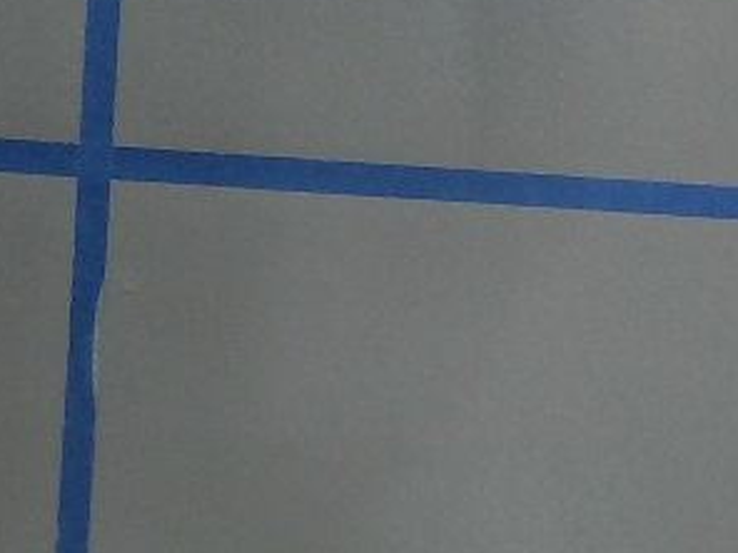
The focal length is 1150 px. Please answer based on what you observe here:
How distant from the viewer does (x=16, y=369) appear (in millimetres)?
349

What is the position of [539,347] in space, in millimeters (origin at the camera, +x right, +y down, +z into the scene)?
(52, 22, 351)

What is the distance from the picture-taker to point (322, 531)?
13.89 inches

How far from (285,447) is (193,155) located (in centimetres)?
9.3

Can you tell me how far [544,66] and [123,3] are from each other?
127 millimetres

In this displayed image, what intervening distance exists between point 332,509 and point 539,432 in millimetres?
68

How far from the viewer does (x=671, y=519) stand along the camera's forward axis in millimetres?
355

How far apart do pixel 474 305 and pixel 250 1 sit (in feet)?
0.372

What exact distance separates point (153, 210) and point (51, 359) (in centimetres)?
5.5

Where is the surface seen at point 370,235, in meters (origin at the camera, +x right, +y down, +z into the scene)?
(0.000, -0.012, 0.348)

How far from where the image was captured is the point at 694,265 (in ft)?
1.152

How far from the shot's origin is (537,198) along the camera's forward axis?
0.349 metres

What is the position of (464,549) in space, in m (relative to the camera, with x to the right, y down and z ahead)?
(0.030, 0.084, 0.354)

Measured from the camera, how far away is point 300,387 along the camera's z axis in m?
0.350

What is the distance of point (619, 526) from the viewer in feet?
1.164

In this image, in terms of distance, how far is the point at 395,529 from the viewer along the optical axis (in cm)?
35.3

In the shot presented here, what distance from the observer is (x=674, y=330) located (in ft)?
1.155

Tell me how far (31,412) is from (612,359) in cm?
17.7
